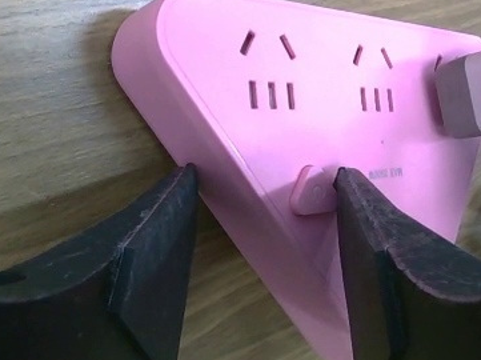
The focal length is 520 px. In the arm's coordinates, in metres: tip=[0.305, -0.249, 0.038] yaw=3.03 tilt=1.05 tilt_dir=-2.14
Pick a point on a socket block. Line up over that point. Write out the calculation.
Socket block: at (273, 94)
Going straight down, the gripper lands at: (267, 177)
Error right in the image ≈ -0.004 m
Error up in the image ≈ 0.024 m
Image right, in the arm's axes = (cos(yaw), sin(yaw)) = (cos(3.03), sin(3.03)) = (-0.994, 0.111)
Image up, in the arm's axes = (-sin(yaw), cos(yaw)) = (-0.111, -0.994)
Move = error right · image right + error up · image up = -0.004 · (-0.994, 0.111) + 0.024 · (-0.111, -0.994) = (0.001, -0.024) m
Target = tip + move = (0.305, -0.249) + (0.001, -0.024) = (0.306, -0.273) m
Distance to move = √(0.001² + (-0.024)²) = 0.024 m
Lined up before the move (within 0.02 m)? 0.024 ≥ 0.02, so no
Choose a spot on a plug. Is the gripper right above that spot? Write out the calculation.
Plug: at (477, 107)
Going straight down, the gripper lands at: (267, 177)
Error right in the image ≈ 0.063 m
Error up in the image ≈ 0.020 m
Image right, in the arm's axes = (cos(yaw), sin(yaw)) = (cos(3.03), sin(3.03)) = (-0.994, 0.111)
Image up, in the arm's axes = (-sin(yaw), cos(yaw)) = (-0.111, -0.994)
Move = error right · image right + error up · image up = 0.063 · (-0.994, 0.111) + 0.020 · (-0.111, -0.994) = (-0.065, -0.013) m
Target = tip + move = (0.305, -0.249) + (-0.065, -0.013) = (0.240, -0.262) m
Distance to move = √((-0.065)² + (-0.013)²) = 0.066 m
Lined up (within 0.02 m)? 0.066 ≥ 0.02, so no
